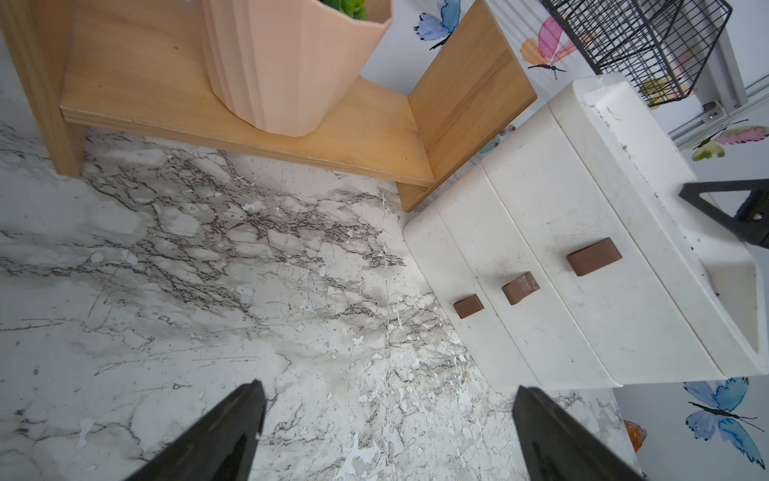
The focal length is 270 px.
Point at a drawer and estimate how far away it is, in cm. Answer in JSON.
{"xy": [554, 346], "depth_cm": 27.2}
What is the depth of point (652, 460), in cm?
67.3
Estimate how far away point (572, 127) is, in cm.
23.5
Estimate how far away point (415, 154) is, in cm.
37.1
